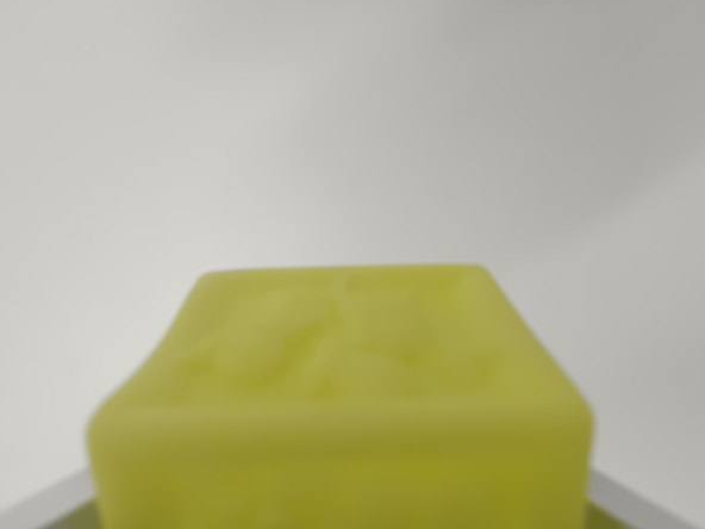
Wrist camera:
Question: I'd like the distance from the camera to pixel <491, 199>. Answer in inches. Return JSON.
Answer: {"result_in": 13.3}

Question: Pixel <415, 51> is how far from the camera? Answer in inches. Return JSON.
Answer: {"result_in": 12.4}

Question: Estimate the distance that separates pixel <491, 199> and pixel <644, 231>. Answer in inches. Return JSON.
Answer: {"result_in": 3.5}

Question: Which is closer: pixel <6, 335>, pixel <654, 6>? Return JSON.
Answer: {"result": "pixel <654, 6>"}

